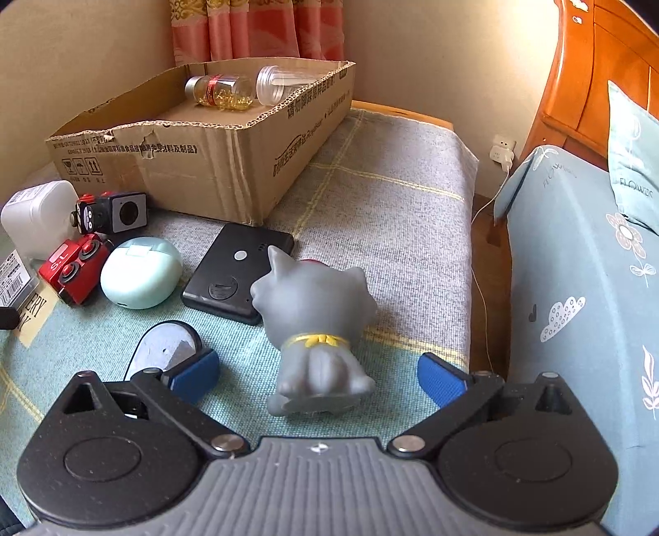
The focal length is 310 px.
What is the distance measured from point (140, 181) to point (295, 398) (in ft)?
0.648

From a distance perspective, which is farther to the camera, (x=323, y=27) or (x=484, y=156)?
(x=484, y=156)

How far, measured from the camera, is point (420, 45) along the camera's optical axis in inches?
28.82

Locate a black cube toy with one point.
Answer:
(111, 212)

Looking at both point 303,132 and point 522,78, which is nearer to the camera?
point 303,132

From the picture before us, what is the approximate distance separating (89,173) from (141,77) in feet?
1.332

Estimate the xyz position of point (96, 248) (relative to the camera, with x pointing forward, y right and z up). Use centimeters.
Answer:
(16.0, -14.6, 2.2)

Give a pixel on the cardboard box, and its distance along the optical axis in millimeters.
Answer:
(214, 164), 166 millimeters

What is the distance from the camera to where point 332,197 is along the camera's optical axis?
0.766 feet

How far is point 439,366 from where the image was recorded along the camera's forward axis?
10.8 cm

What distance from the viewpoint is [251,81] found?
32.2 cm

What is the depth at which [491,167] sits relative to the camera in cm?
97.1

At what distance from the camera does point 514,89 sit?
71.6 centimetres

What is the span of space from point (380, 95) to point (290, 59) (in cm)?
75.9

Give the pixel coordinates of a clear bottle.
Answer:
(280,83)

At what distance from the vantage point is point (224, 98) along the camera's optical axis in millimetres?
310

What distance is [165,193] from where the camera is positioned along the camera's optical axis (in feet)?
0.650

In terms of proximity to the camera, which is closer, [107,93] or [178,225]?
[178,225]

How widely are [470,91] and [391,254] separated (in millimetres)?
976

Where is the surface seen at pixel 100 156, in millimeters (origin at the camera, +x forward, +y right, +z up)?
(184, -177, 101)

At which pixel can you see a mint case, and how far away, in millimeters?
(139, 276), 156 millimeters
